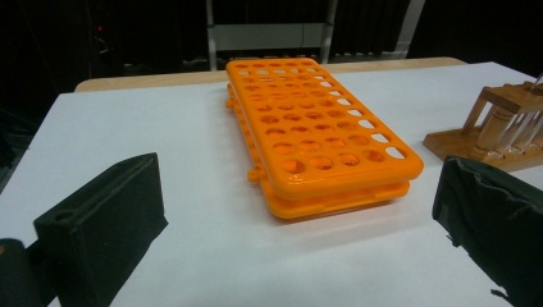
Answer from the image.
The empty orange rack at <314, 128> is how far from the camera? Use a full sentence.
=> The empty orange rack at <314, 128> is at a depth of 25.2 cm.
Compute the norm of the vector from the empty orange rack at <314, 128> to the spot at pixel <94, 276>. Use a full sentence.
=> The straight-line distance between the empty orange rack at <314, 128> and the spot at pixel <94, 276> is 21.3 cm.
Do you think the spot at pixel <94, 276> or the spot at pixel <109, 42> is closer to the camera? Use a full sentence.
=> Of the spot at pixel <109, 42> and the spot at pixel <94, 276>, the one nearer the lens is the spot at pixel <94, 276>.
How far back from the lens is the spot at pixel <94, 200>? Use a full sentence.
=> Seen from the camera, the spot at pixel <94, 200> lies at a depth of 6.2 cm.
